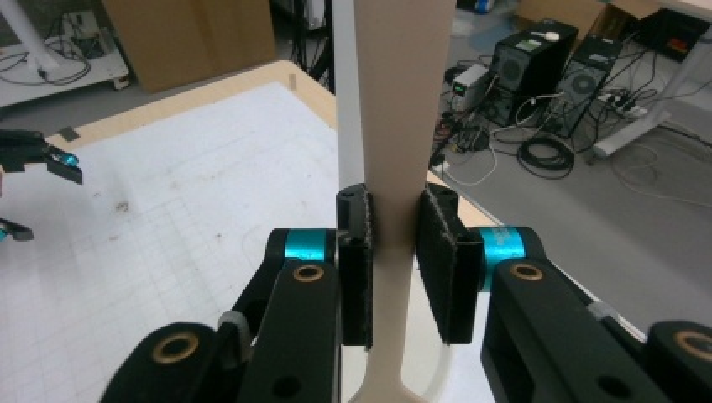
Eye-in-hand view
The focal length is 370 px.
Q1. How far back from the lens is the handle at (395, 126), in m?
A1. about 0.082m

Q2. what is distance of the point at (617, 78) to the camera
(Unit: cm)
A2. about 194.3cm

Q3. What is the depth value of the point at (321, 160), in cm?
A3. about 56.9cm

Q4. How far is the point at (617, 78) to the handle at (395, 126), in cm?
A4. about 241.4cm

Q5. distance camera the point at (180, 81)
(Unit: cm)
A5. about 187.1cm

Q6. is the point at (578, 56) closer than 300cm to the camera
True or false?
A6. true

